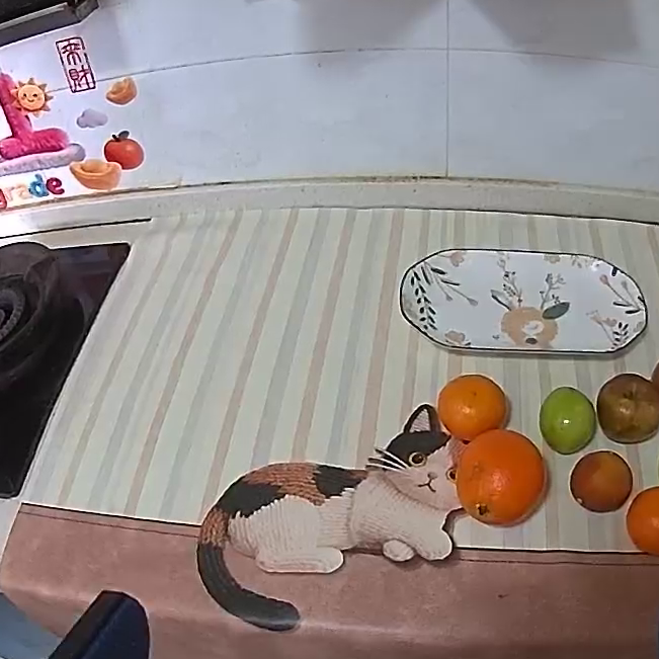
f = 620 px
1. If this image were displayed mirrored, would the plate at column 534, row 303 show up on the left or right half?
Left
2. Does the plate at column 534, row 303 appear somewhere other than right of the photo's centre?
No
